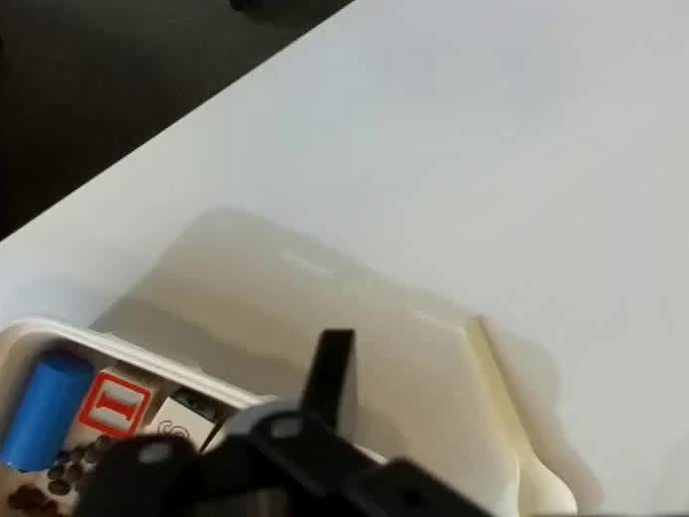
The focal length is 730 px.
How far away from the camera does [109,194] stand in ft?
1.39

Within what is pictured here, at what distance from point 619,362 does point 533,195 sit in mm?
114

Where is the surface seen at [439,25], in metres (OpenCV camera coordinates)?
(0.053, -0.129, 0.405)

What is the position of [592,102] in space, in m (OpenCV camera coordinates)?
(0.141, -0.088, 0.405)

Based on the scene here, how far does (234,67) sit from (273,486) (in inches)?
44.39

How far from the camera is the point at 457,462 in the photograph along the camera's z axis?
17.09 inches

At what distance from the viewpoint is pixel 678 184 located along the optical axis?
1.340 ft

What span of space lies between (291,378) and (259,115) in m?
0.15

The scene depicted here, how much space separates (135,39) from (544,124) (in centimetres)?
92.3

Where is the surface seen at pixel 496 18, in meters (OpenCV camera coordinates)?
(0.085, -0.133, 0.403)

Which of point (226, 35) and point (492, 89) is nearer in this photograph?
point (492, 89)

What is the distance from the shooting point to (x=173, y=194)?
1.380ft

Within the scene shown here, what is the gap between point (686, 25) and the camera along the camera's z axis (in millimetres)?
398

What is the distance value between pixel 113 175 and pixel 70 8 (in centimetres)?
87.7

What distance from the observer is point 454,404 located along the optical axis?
429 mm

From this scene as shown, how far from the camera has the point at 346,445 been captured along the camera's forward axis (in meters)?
0.11

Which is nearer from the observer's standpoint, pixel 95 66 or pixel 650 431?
pixel 650 431

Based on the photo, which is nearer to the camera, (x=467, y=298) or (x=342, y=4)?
(x=467, y=298)

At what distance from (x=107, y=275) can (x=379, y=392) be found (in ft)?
0.56

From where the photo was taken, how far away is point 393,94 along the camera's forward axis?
410 millimetres

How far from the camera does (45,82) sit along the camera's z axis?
1.20m
